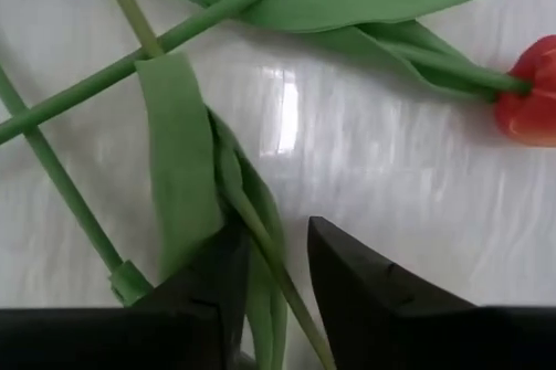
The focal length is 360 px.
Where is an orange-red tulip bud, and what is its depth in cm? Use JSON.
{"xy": [548, 92], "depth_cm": 9.8}
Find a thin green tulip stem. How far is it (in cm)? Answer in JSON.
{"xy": [255, 229], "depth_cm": 9.8}
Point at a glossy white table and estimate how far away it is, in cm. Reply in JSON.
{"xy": [19, 250], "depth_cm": 11.2}
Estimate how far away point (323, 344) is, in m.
0.11
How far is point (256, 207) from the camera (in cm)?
10.4
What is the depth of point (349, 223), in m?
0.12
